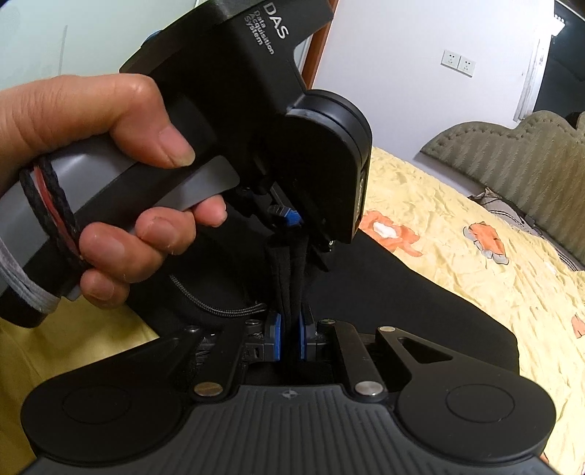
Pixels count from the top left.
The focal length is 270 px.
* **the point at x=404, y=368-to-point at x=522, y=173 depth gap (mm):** 811
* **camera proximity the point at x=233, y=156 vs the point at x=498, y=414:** point at x=498, y=414
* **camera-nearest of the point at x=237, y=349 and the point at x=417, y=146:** point at x=237, y=349
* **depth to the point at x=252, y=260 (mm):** 191
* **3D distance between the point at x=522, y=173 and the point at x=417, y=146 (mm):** 549
